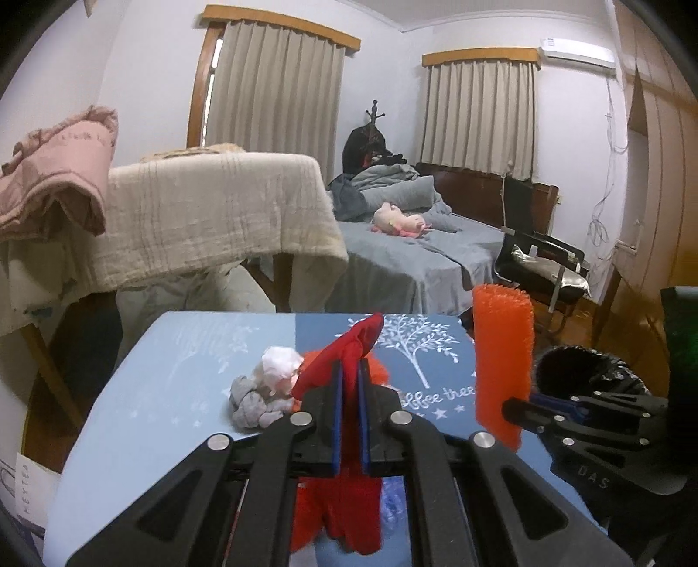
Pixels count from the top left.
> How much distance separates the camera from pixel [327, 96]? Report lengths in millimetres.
Close to 2357 mm.
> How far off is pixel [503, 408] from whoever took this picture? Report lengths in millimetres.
Close to 155 mm.
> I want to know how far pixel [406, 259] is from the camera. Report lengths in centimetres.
Somewhere near 100.1 cm.
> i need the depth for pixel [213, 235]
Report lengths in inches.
Pixel [213, 235] sits about 22.6 in away.
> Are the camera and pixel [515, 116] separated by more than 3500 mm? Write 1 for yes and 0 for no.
0
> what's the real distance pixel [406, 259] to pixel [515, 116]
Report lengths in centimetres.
About 240.5 cm, straight-line.
